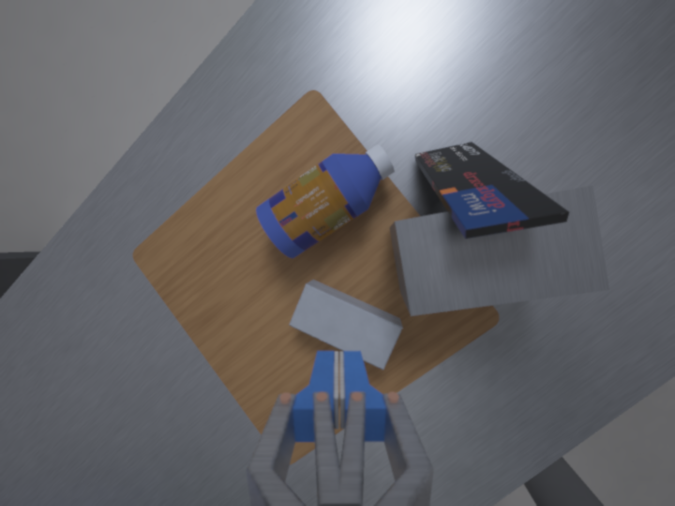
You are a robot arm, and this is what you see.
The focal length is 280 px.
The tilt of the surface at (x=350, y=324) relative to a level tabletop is 0°.
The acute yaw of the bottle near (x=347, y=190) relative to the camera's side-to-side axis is 33°.
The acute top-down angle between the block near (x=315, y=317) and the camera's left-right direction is 23°.
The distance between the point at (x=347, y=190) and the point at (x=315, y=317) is 0.12 meters.
